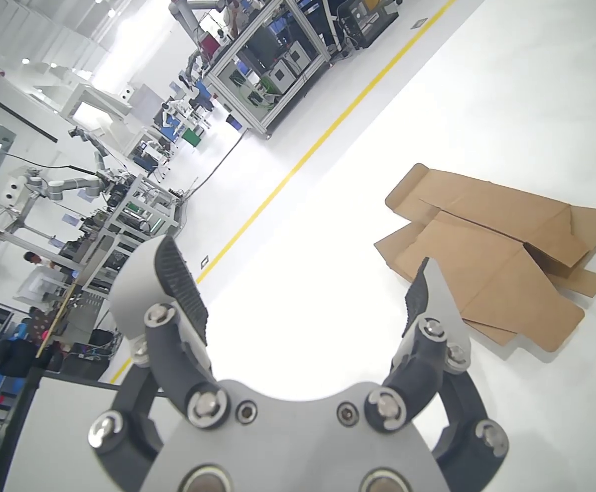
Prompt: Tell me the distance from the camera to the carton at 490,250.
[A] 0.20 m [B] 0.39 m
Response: A

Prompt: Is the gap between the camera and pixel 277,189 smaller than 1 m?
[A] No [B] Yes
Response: A

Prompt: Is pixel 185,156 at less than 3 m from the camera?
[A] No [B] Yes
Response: A

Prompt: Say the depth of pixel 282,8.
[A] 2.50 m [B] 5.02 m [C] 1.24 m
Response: A

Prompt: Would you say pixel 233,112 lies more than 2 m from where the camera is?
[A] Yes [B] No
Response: A

